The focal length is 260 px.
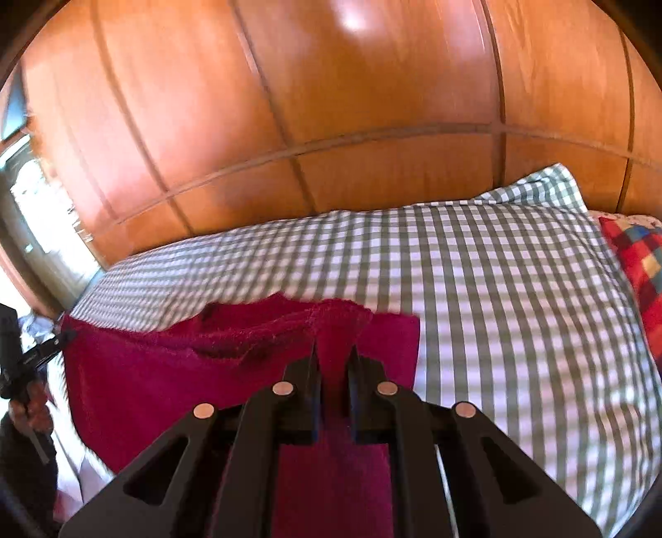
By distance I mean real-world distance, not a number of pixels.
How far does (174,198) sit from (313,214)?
1.278ft

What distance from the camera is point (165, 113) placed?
38.6 cm

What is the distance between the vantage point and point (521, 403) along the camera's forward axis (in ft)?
0.60

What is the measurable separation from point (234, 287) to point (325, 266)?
0.17 m

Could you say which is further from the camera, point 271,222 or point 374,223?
point 271,222

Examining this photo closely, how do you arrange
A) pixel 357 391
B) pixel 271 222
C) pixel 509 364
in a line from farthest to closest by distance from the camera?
pixel 271 222, pixel 509 364, pixel 357 391

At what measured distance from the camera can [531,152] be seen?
30.9 centimetres

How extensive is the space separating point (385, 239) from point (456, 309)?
0.531ft

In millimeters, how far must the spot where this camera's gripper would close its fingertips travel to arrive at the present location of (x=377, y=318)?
176

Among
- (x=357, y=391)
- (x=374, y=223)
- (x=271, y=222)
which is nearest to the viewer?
(x=357, y=391)

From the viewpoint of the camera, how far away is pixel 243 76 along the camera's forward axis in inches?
12.86

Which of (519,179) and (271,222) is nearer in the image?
(519,179)

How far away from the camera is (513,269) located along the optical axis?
0.29 meters

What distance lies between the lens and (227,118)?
396 mm

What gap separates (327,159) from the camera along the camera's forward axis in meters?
0.43

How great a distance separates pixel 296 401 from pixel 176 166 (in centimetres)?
63.4

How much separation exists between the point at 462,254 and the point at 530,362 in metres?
0.18

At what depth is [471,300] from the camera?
0.930 ft

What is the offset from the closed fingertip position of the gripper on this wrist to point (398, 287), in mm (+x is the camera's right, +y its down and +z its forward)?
(89, -25, 199)

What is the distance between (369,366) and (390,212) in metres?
0.40

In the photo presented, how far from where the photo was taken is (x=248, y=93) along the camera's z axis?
353 mm

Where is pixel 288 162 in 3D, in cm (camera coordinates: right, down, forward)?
(-7.9, -22.3, 45.3)

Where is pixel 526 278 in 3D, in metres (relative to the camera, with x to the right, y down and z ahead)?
(0.270, 0.001, 0.274)

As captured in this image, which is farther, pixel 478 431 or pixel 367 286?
pixel 367 286

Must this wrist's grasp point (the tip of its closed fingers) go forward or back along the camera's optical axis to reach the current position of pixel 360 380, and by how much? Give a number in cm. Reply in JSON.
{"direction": "back", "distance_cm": 4.6}

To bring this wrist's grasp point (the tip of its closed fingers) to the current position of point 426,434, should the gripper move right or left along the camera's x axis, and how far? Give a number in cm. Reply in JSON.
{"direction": "right", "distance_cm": 2.5}

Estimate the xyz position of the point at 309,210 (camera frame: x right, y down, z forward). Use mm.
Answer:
(-42, -142, 529)
